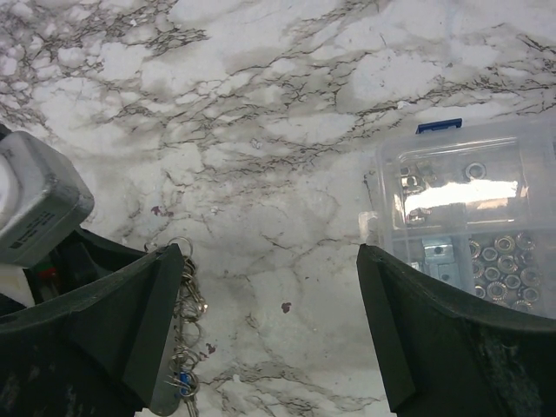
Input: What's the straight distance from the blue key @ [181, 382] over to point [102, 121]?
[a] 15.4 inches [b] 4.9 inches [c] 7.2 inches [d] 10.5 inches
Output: d
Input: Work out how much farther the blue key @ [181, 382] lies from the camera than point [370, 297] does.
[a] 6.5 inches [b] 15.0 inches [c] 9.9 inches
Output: a
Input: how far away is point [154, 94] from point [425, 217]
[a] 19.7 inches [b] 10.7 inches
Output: b
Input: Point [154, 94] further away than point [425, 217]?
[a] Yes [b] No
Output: a
